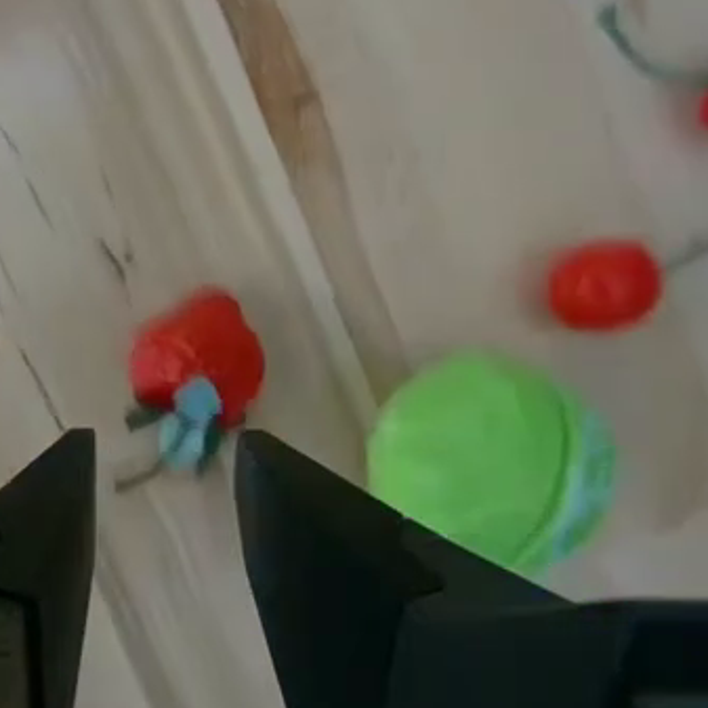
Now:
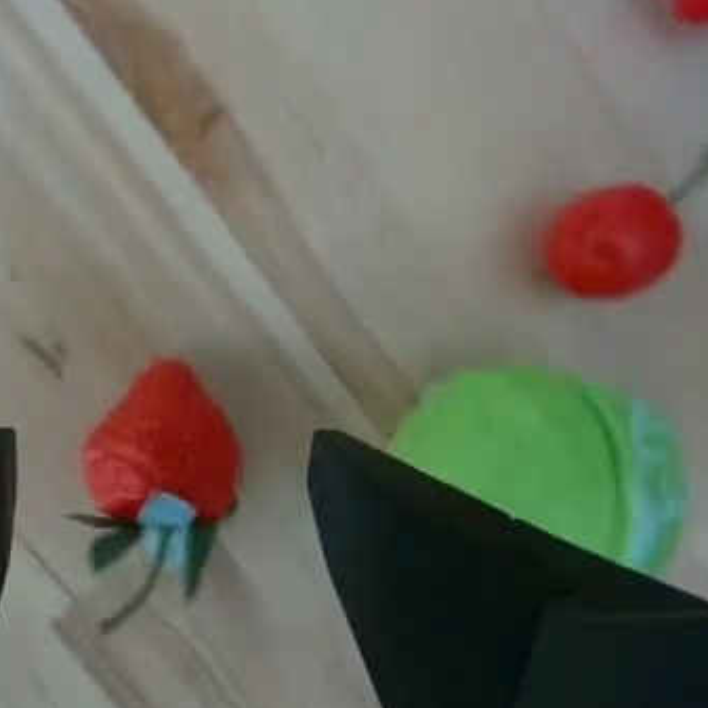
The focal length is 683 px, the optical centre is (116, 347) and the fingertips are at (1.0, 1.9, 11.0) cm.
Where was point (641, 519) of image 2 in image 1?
[575, 496]
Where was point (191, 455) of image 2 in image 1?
[226, 360]
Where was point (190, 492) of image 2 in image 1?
[221, 387]
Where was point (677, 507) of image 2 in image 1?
[602, 494]
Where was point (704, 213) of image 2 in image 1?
[682, 285]
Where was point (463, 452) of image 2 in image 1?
[446, 412]
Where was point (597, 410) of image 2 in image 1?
[561, 405]
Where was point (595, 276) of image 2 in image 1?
[583, 307]
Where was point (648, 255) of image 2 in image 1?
[628, 300]
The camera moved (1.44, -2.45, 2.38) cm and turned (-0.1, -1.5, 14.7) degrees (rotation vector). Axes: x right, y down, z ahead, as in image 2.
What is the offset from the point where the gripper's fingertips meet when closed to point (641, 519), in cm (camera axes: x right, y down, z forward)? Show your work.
In image 1: (575, 496)
Lens distortion: small
With the camera's turn undone = (575, 496) rotated by (0.1, 1.5, -14.7) degrees = (624, 372)
Disparity in y = 372 - 519 = -147 px
Pixels from centre = 372 - 347 = 25 px
Depth = (focal length * move down - pixels from centre * move ahead) / disparity = (683 * (-2.45) - 25 * 2.38) / (-147) = (-1673.35 - 59.5) / (-147) = -1732.85 / (-147) = 11.8 cm
Right of the camera = (x - centre x) * depth / focal length = (641 - 116) * 11.8 / 683 = 9.1 cm
Down from the camera = (y - centre y) * depth / focal length = (519 - 347) * 11.8 / 683 = 3.0 cm
Offset = (right, down, depth) - fingertips = (9.1, 3.0, 11.8) - (1.0, 1.9, 11.0) = (8.1, 1.1, 0.8) cm
Between the fingers? no
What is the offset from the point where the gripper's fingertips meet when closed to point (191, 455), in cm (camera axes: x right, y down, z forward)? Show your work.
In image 1: (226, 360)
Lens distortion: small
With the camera's turn undone = (226, 360) rotated by (0.1, 1.5, -14.7) degrees = (244, 328)
Disparity in y = 328 - 455 = -127 px
Pixels from centre = 328 - 347 = -19 px
Depth = (focal length * move down - pixels from centre * move ahead) / disparity = (683 * (-2.45) - (-19) * 2.38) / (-127) = (-1673.35 - (-45.22)) / (-127) = -1628.13 / (-127) = 12.8 cm
Right of the camera = (x - centre x) * depth / focal length = (191 - 116) * 12.8 / 683 = 1.4 cm
Down from the camera = (y - centre y) * depth / focal length = (455 - 347) * 12.8 / 683 = 2.0 cm
Offset = (right, down, depth) - fingertips = (1.4, 2.0, 12.8) - (1.0, 1.9, 11.0) = (0.4, 0.1, 1.8) cm
Between the fingers? no
